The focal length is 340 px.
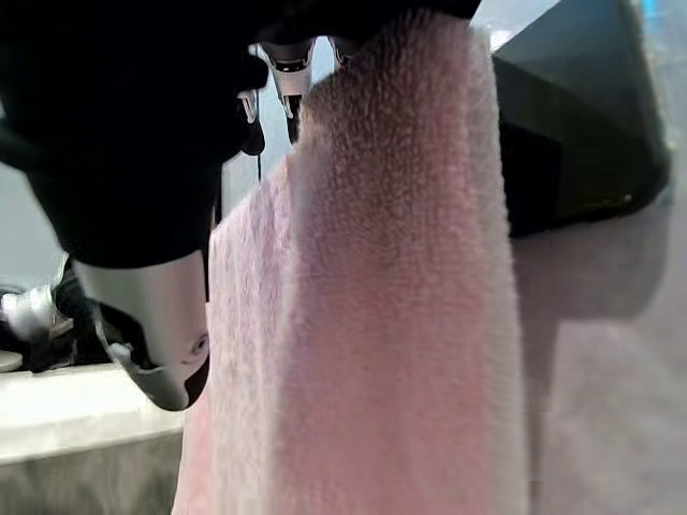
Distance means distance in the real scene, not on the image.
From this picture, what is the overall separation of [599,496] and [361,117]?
13.4 centimetres

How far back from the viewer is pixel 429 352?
0.310 ft

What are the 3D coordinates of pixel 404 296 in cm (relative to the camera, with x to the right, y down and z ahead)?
(2.2, 0.7, 9.7)

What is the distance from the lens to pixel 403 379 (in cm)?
10.6

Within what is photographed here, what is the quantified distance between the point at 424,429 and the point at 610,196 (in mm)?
102

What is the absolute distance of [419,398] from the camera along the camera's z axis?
0.098 meters

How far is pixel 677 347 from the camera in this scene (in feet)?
0.334

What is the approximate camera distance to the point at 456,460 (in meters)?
0.093

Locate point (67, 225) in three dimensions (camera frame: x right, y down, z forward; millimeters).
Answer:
(-52, -10, 68)

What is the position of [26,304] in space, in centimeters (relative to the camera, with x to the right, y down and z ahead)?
(-30.6, 3.1, 34.6)

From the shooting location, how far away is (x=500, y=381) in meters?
0.090

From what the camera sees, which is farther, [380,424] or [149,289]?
[380,424]

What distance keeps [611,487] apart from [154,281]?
0.143m

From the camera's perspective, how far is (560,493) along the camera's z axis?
10.8 centimetres

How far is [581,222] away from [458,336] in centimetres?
7.5

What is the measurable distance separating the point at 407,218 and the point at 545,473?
0.097 metres

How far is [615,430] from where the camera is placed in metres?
0.105

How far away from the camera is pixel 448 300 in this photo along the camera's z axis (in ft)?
0.297

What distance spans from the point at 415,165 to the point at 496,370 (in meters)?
0.058
